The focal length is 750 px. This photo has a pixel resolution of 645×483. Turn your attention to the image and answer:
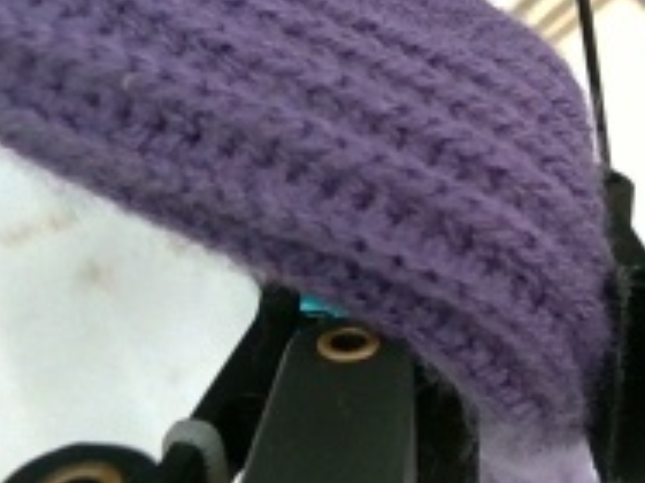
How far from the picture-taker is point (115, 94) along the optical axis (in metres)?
0.079

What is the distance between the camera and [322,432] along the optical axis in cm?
6.3

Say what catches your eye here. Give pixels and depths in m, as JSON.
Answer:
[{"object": "fabric", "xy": [532, 370], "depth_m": 0.080}]

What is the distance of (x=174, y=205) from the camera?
83 mm

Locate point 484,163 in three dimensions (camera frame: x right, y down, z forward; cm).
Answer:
(1.8, -0.8, 7.9)

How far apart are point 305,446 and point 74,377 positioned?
293mm

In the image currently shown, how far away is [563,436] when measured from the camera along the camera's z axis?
0.287ft

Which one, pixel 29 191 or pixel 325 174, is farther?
pixel 29 191

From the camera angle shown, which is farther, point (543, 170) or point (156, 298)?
point (156, 298)

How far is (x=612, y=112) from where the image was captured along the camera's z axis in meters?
0.389

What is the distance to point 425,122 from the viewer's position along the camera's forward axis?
0.079 metres

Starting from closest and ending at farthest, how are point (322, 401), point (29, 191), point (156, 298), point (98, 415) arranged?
point (322, 401)
point (98, 415)
point (156, 298)
point (29, 191)

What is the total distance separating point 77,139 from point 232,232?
0.060 feet

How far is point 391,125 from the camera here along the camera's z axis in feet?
0.259

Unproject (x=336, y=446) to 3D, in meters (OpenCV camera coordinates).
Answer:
(0.001, 0.016, 0.061)

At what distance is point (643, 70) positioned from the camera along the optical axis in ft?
1.322

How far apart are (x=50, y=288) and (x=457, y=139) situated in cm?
31.0
